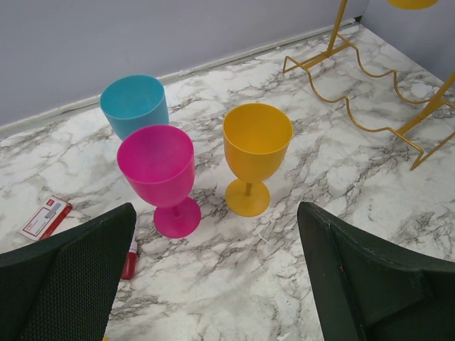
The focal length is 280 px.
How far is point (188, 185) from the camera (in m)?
0.331
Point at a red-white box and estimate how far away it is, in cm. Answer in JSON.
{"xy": [54, 209], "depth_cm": 43.0}
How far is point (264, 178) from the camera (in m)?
0.367
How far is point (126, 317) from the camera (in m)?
0.364
